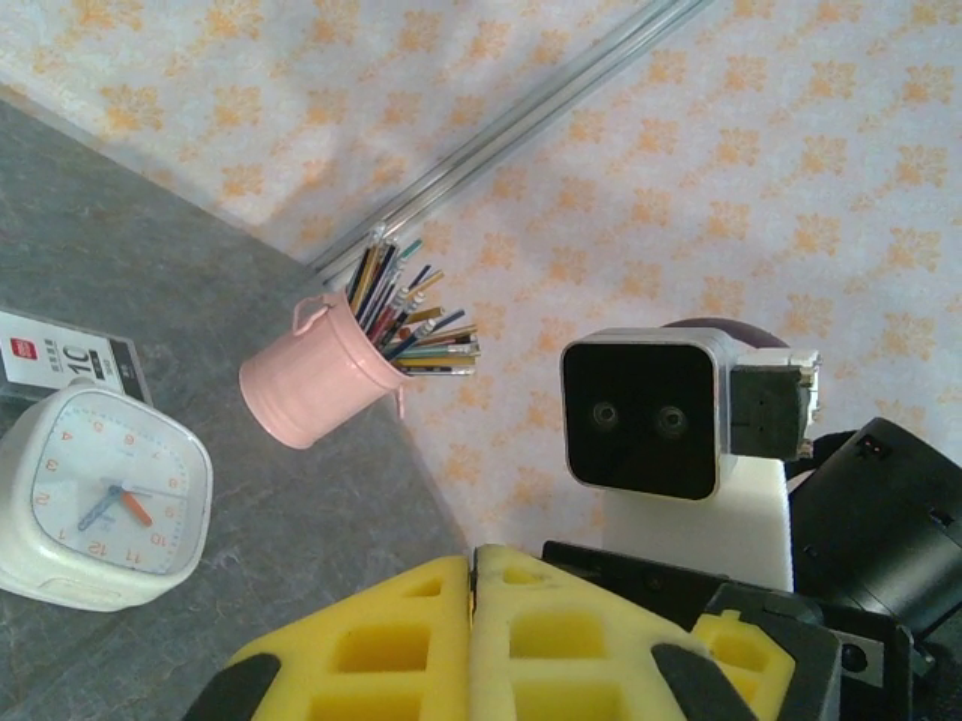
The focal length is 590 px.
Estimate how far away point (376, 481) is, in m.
0.589
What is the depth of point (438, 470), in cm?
76.2
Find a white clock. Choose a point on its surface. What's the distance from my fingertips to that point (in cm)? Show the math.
Where the fingertips would meet: pixel (481, 580), depth ≈ 9.4 cm
White clock: pixel (105, 479), depth ≈ 26.6 cm
Ahead = object depth - fingertip depth = 26.6 - 9.4 = 17.2 cm
Right of the fingertips ≈ -16.8 cm
Down from the fingertips ≈ 1.9 cm
Total distance = sqrt(ahead^2 + right^2 + down^2) = sqrt(17.2^2 + (-16.8)^2 + 1.9^2) = 24.1 cm
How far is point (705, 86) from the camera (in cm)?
73.3
